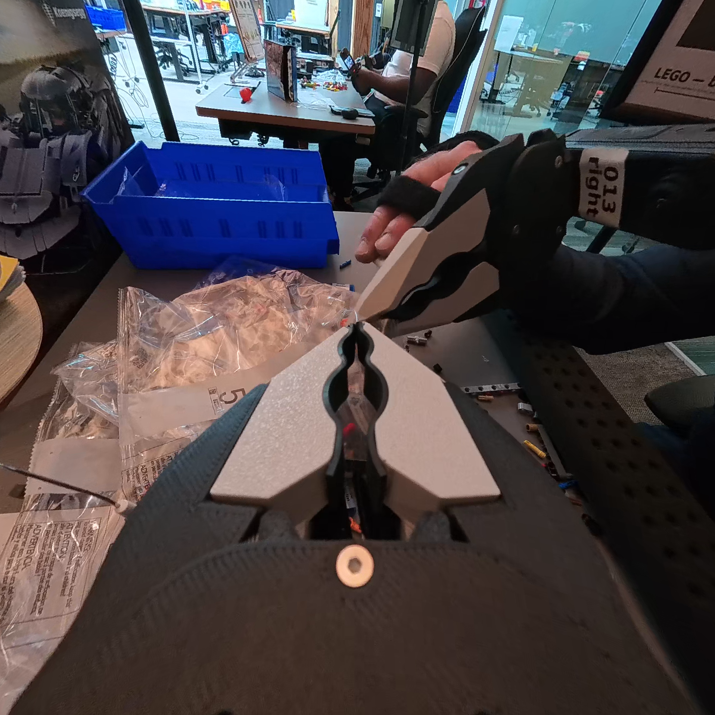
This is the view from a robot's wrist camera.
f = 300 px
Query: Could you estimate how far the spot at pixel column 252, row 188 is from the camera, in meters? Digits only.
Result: 0.529
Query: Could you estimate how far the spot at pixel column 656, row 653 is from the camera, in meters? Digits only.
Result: 0.201
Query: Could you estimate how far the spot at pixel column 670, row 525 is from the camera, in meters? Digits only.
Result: 0.235
